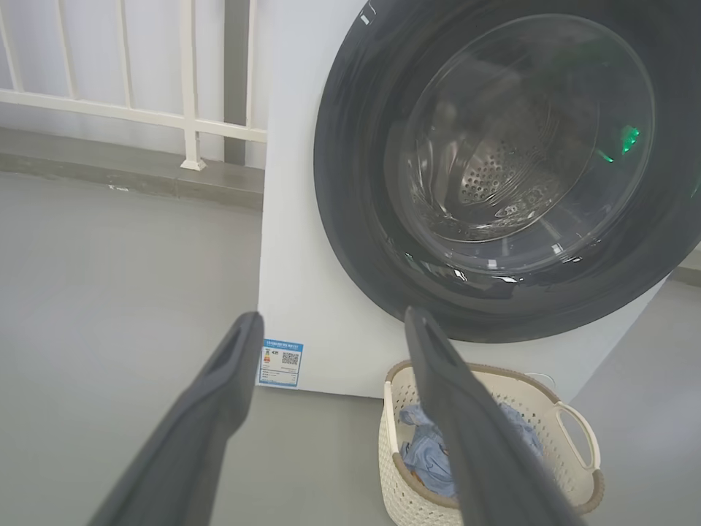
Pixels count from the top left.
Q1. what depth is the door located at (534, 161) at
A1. 47.4 cm

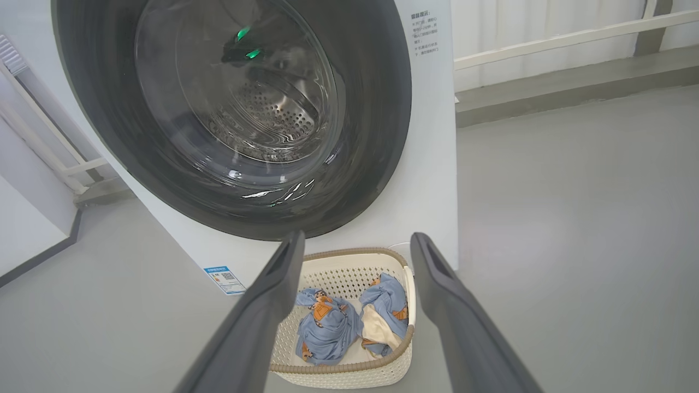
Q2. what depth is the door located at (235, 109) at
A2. 44.0 cm

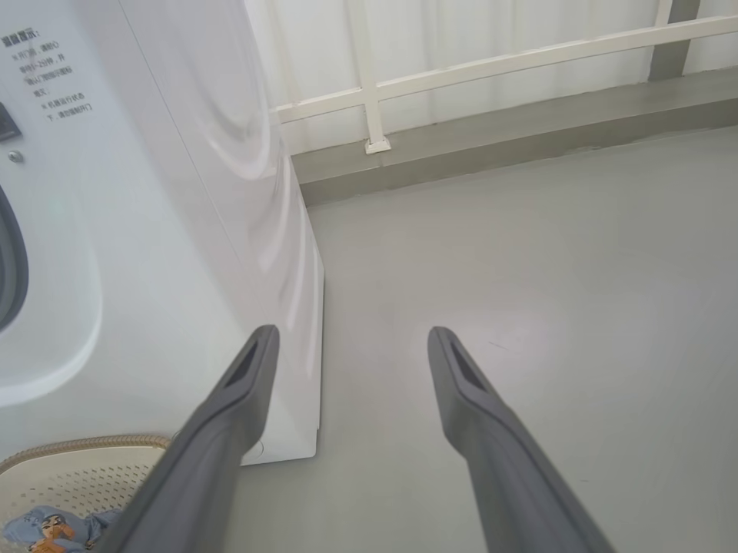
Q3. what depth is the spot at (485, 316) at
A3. 65.3 cm

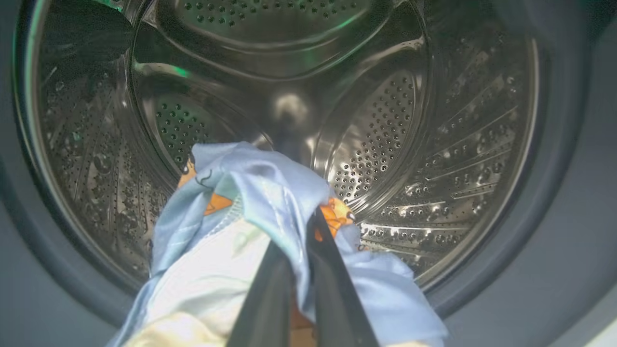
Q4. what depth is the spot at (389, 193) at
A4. 45.1 cm

